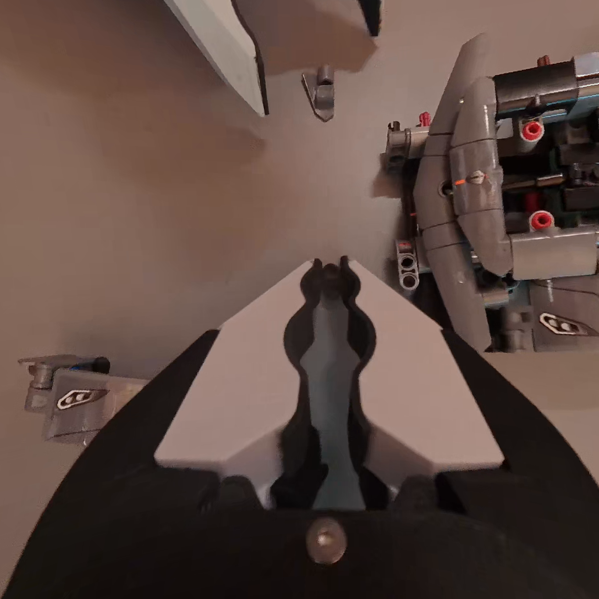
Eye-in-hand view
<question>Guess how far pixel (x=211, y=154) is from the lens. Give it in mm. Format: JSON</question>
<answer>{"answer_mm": 166}</answer>
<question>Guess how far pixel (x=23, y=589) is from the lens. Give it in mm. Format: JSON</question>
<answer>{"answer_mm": 52}</answer>
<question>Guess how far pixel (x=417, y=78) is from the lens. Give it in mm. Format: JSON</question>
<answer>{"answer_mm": 158}</answer>
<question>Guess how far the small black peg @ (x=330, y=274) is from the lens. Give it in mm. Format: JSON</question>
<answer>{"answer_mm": 154}</answer>
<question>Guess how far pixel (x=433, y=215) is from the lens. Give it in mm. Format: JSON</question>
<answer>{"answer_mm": 124}</answer>
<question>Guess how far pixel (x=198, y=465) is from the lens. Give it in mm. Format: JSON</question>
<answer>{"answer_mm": 65}</answer>
